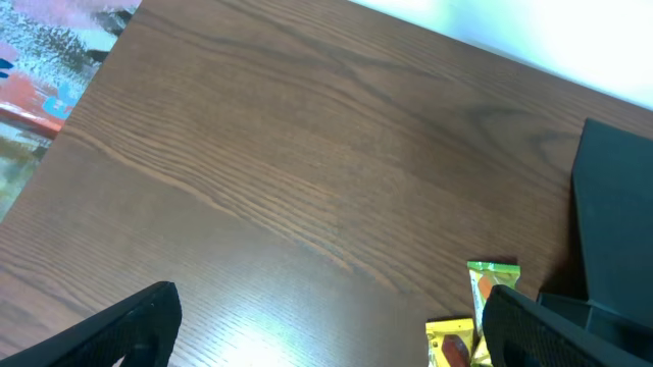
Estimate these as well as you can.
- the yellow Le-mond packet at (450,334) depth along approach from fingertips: 0.19 metres
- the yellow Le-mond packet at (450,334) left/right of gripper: right
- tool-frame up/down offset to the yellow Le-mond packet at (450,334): 0.25 metres down
